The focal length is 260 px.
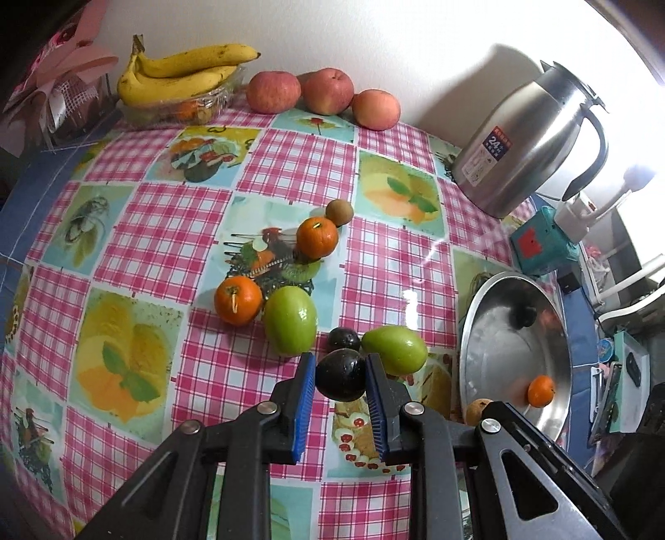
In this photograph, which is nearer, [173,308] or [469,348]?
[173,308]

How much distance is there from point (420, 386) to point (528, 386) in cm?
17.0

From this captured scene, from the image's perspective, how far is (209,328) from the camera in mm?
183

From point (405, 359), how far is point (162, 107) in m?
0.414

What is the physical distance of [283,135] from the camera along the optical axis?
0.909 ft

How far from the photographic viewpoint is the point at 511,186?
27.4 centimetres

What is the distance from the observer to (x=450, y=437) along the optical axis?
6.1 centimetres

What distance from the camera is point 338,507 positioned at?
0.151 metres

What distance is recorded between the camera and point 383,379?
101 mm

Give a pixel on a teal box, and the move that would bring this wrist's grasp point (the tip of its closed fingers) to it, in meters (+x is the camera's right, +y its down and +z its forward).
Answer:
(540, 245), offset (0.279, -0.099, 0.132)

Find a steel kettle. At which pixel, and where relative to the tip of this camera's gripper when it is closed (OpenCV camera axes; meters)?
(528,141), offset (0.241, -0.225, 0.080)

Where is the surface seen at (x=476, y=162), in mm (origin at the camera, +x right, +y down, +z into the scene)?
(196, -184, 287)

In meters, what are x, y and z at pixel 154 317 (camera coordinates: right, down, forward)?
(-0.151, 0.020, 0.172)

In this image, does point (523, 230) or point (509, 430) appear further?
point (523, 230)

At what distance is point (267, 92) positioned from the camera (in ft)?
0.833

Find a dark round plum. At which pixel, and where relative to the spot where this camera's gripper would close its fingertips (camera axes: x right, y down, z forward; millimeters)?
(341,375), offset (2, 4, -15)

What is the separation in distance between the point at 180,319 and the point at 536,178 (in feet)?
1.474

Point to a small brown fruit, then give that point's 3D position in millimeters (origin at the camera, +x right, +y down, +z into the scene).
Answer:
(339, 212), at (2, -75, 229)

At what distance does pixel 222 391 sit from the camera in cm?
16.8

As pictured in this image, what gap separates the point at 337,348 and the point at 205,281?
0.402 ft
